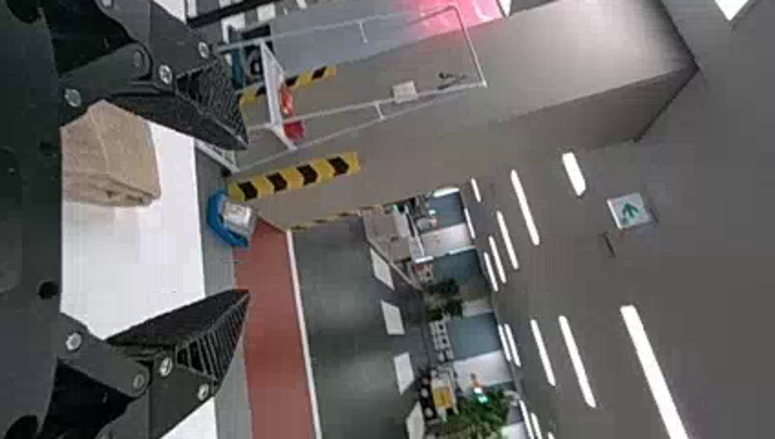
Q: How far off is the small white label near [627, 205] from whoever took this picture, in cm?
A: The camera is 286.4 cm from the small white label near [627, 205].
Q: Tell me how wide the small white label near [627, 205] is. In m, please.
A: Best guess: 0.225 m.
